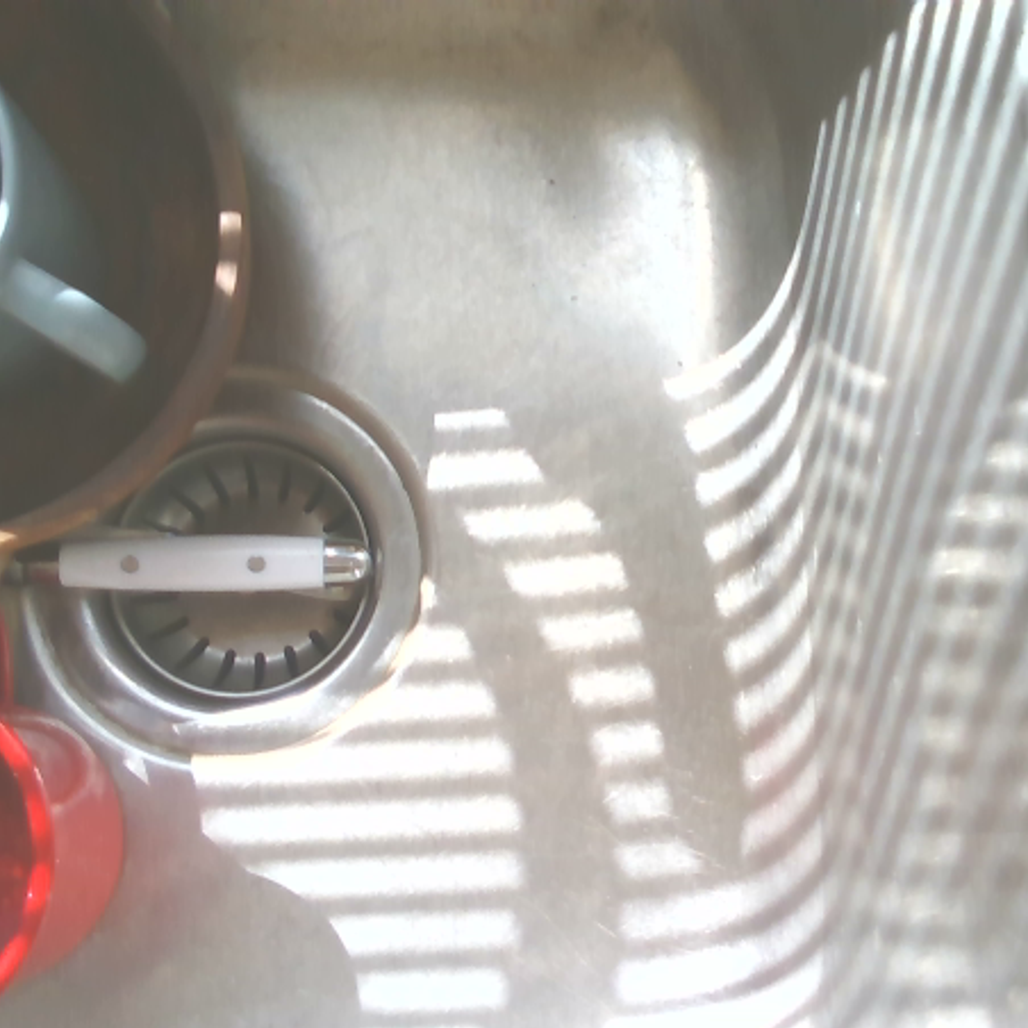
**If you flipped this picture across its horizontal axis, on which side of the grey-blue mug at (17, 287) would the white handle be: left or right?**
Right.

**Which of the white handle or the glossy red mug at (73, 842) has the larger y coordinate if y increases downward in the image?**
The glossy red mug.

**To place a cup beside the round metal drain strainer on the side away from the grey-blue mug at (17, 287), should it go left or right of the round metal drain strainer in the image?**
Right.

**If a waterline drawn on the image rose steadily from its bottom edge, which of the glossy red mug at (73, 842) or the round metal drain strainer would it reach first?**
The glossy red mug.

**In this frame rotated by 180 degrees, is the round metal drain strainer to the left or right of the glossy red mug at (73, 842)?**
Left.

